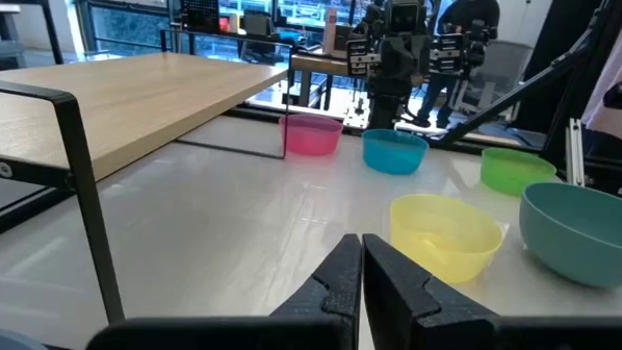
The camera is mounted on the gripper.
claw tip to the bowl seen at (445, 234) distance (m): 0.350
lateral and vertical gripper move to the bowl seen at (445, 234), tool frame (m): right 0.137 and down 0.143
